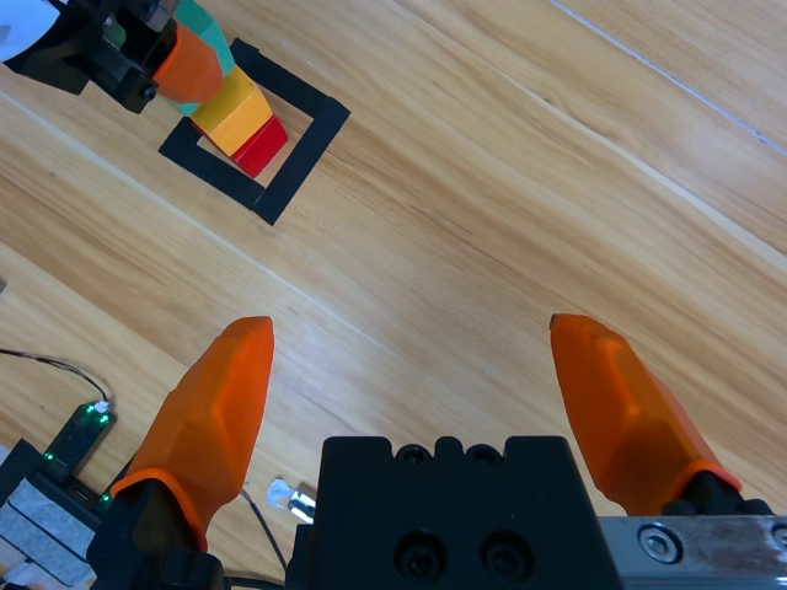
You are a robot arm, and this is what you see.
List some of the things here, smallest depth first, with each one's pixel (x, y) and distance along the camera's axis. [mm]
1. yellow block: [240, 107], 275 mm
2. red block: [253, 156], 331 mm
3. black electronic device: [89, 424], 334 mm
4. black square frame: [181, 146], 351 mm

